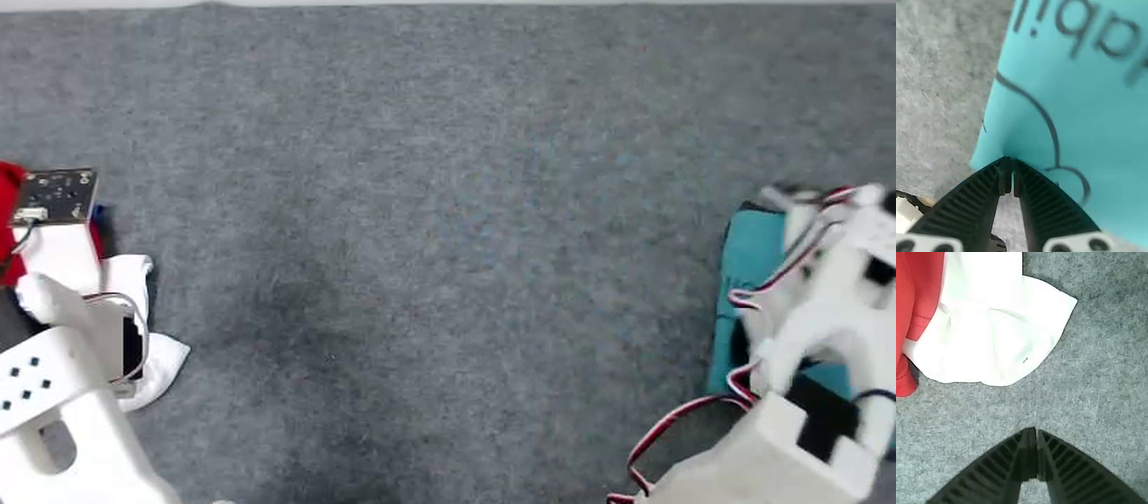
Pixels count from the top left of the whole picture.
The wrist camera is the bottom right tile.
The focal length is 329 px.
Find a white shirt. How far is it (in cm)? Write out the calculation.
Position in the image: (992, 329)
Opposite edges: (943, 280), (1066, 324)
Size in pixels = sqrt((1066 - 943)**2 + (324 - 280)**2) = 131 px
Real size ~ 7.8 cm
Depth = focal length * real size / size in pixels = 329 * 7.8 / 131 = 19.6 cm
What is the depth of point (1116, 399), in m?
0.226
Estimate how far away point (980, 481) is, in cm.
10.0
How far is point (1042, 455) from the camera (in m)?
0.120
